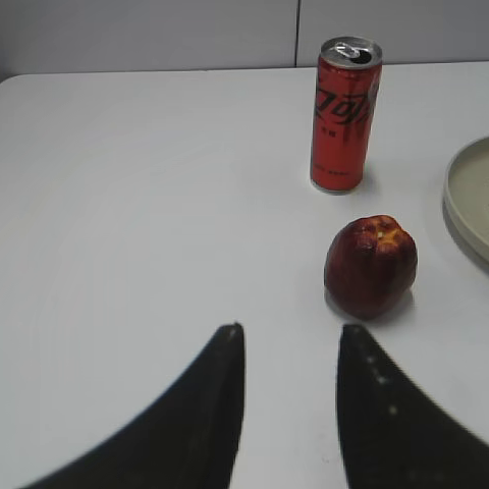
- Guess the length of the tall red soda can at (343,114). (in meters) Use a full sentence.
- The span of the tall red soda can at (343,114) along its longest direction is 0.139 m.
- Is the dark red apple at (371,267) more than 0.03 m in width?
- yes
- Not the length, the width: how wide is the tall red soda can at (343,114) in meters? Use a full sentence.
- Side to side, the width of the tall red soda can at (343,114) is about 0.051 m.
